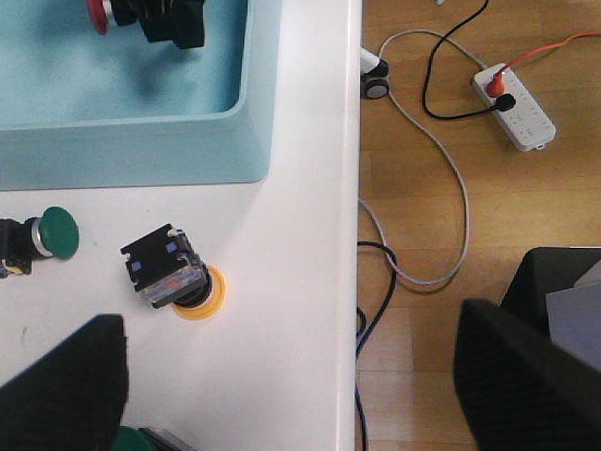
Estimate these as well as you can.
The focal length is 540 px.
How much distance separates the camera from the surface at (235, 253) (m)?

0.372 meters from the camera.

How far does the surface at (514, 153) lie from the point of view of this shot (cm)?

Roughly 141.9 centimeters.

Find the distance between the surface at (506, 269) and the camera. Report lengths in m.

About 1.313 meters.

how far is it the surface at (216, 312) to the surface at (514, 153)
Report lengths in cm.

It comes to 125.2 centimeters.

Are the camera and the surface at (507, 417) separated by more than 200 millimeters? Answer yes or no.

No

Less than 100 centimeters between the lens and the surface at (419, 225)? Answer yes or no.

No

